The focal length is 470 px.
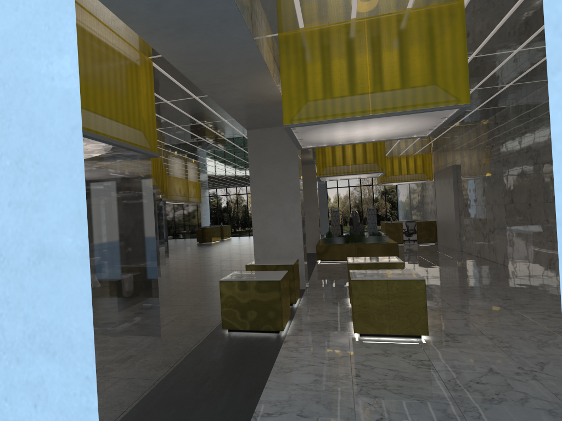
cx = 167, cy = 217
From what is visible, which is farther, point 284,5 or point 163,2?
point 284,5

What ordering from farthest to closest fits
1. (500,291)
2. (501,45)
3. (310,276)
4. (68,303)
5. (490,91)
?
(310,276), (490,91), (500,291), (501,45), (68,303)

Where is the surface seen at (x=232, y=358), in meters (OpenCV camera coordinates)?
(1.15, 2.48, 8.22)

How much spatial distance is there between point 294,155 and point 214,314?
20.7 ft

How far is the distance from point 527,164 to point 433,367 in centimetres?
1207

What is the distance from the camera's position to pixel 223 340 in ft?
31.0

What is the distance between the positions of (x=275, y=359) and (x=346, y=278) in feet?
33.6

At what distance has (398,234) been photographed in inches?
1219

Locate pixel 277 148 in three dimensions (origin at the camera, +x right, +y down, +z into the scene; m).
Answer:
(3.66, -2.29, 15.45)

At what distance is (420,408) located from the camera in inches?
228

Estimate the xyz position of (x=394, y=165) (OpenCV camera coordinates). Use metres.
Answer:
(15.17, -3.49, 31.18)

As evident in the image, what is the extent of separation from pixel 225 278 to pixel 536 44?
8.52m

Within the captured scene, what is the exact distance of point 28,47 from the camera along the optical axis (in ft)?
2.98

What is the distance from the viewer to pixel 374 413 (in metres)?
5.73

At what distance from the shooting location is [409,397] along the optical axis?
6.13 meters

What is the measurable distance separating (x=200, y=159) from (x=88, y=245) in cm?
2664

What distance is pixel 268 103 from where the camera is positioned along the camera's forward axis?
476 inches

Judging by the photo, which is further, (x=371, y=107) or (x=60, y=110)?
(x=371, y=107)

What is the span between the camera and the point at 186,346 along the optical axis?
9169 mm

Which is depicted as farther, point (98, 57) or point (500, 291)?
point (500, 291)

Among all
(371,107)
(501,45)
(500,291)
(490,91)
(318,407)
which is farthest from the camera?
(490,91)

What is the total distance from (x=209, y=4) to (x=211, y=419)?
539 centimetres

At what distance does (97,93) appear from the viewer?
301 inches
